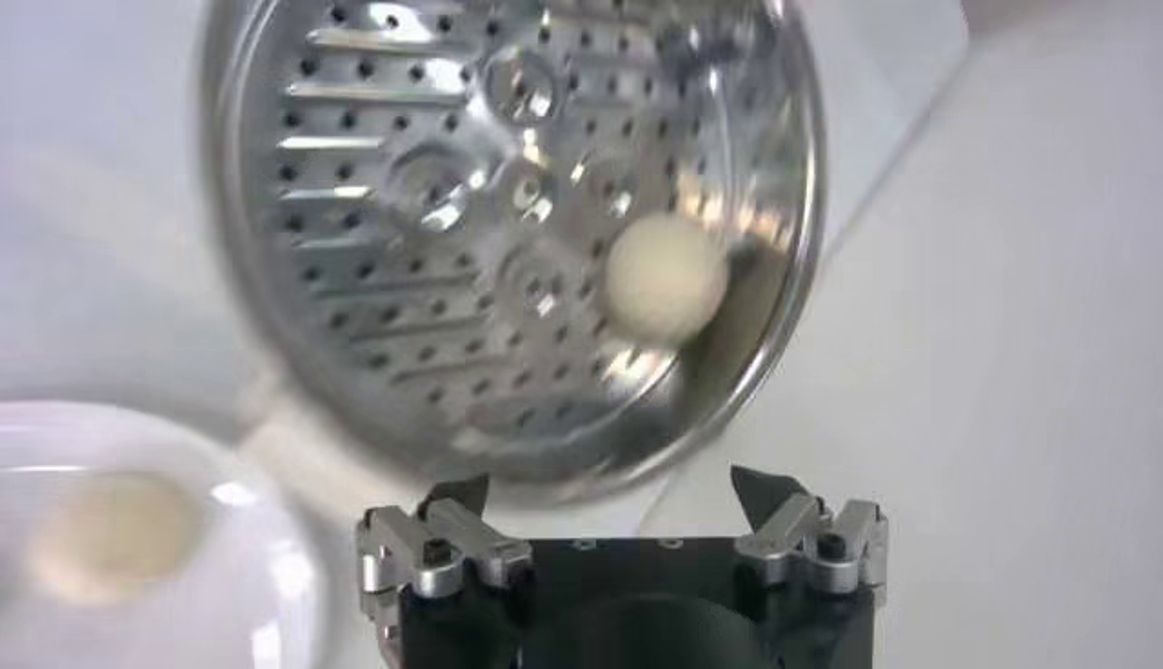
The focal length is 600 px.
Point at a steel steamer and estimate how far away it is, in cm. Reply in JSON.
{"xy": [364, 344], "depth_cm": 30.0}
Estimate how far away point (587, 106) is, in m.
0.33
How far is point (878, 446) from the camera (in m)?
0.55
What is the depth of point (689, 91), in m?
0.36
